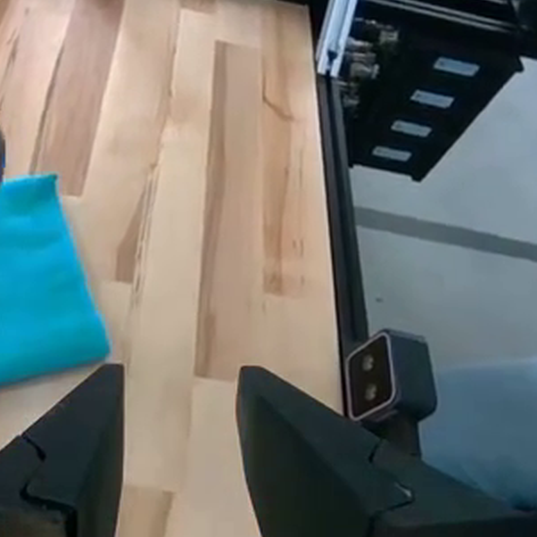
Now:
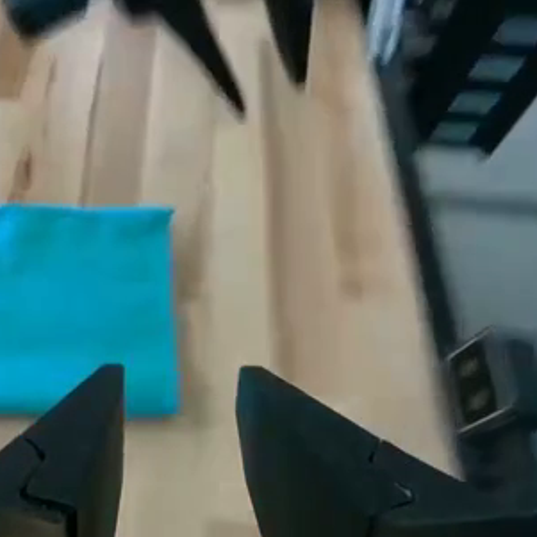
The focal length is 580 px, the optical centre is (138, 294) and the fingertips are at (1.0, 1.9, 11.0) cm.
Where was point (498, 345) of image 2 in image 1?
[398, 345]
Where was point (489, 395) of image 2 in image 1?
[381, 388]
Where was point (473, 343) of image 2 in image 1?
[373, 342]
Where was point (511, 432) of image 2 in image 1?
[399, 422]
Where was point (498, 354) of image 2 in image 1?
[397, 352]
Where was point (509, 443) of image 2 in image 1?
[396, 432]
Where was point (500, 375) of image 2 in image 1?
[396, 371]
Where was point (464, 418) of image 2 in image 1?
[357, 408]
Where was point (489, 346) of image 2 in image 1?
[390, 346]
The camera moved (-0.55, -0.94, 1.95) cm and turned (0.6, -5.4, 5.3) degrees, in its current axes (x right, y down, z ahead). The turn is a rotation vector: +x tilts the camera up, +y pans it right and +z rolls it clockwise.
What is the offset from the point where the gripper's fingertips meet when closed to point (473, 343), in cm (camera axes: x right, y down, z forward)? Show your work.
In image 1: (373, 342)
Lens distortion: small
Corrected for the turn = (373, 342) rotated by (-0.6, 5.4, -5.3) degrees = (443, 325)
Shift in x = 443 - 473 = -30 px
Pixels from centre = 443 - 138 = 305 px
Depth = (focal length × move right - pixels from centre × move ahead) / shift = (580 × (-0.55) - 305 × 1.95) / (-30) = (-319 - 594.75) / (-30) = -913.75 / (-30) = 30.5 cm
Right of the camera ≈ 17.8 cm
Down from the camera ≈ 2.6 cm
From the fingertips = (right, down, depth) - fingertips = (17.8, 2.6, 30.5) - (1.0, 1.9, 11.0) = (16.8, 0.7, 19.5) cm
Between the fingers? no
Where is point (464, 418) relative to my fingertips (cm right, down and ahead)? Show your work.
In image 1: (357, 408)
Lens distortion: small
Corrected for the turn = (357, 408) rotated by (-0.6, 5.4, -5.3) degrees = (433, 395)
Shift in x = 433 - 464 = -31 px
Pixels from centre = 433 - 138 = 295 px
Depth = (focal length × move right - pixels from centre × move ahead) / shift = (580 × (-0.55) - 295 × 1.95) / (-31) = (-319 - 575.25) / (-31) = -894.25 / (-31) = 28.8 cm
Right of the camera ≈ 16.4 cm
Down from the camera ≈ 6.2 cm
From the fingertips = (right, down, depth) - fingertips = (16.4, 6.2, 28.8) - (1.0, 1.9, 11.0) = (15.4, 4.3, 17.8) cm
Between the fingers? no
